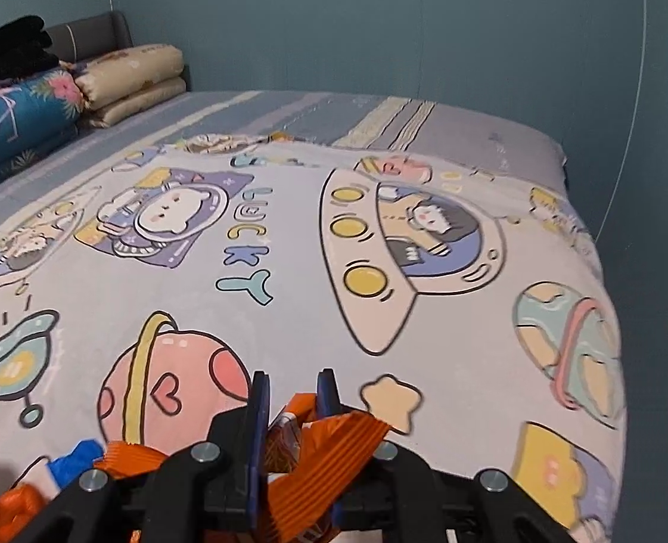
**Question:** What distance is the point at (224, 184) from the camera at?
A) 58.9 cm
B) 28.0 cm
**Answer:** A

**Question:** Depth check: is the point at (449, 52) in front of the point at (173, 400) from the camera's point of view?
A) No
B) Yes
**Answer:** A

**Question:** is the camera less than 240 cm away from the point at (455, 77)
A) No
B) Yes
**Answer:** B

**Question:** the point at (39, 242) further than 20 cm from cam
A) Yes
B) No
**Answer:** A

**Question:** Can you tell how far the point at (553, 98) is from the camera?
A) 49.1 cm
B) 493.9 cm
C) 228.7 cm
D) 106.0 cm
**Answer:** D

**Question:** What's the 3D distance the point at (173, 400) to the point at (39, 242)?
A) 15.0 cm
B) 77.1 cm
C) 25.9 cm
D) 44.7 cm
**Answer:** D

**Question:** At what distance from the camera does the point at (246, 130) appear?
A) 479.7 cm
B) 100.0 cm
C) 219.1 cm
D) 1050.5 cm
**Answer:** B

